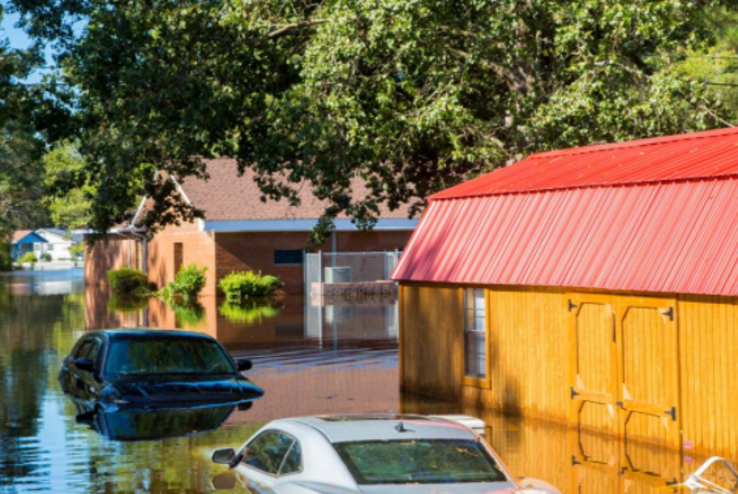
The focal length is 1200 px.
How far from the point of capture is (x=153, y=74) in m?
30.2

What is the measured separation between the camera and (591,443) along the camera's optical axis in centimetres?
1657

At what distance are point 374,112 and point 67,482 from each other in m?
17.2

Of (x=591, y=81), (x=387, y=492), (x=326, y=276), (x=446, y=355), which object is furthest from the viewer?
(x=326, y=276)

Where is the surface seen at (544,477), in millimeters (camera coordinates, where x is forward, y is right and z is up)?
(13982, 2043, -2689)

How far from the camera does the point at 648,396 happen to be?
645 inches

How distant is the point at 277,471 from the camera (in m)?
11.5

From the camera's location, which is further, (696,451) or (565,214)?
(565,214)

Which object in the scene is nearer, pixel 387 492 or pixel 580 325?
pixel 387 492

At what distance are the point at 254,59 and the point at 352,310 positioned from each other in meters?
15.5

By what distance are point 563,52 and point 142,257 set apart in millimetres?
39499

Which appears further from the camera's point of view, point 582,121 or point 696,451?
point 582,121

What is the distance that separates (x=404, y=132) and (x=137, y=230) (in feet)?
115

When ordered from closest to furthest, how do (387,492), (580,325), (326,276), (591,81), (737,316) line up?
(387,492), (737,316), (580,325), (591,81), (326,276)

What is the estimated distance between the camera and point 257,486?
12011 millimetres

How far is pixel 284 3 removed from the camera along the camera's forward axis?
102 feet

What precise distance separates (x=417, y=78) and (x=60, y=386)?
12.0 metres

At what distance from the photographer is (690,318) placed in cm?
1573

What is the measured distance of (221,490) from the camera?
13196mm

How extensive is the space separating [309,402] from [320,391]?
1487mm

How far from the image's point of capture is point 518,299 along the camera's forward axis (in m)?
19.4

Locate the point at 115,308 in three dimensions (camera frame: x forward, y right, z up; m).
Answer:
(49.36, -10.36, -2.50)

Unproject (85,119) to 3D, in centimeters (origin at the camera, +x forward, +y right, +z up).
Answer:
(3301, -773, 348)
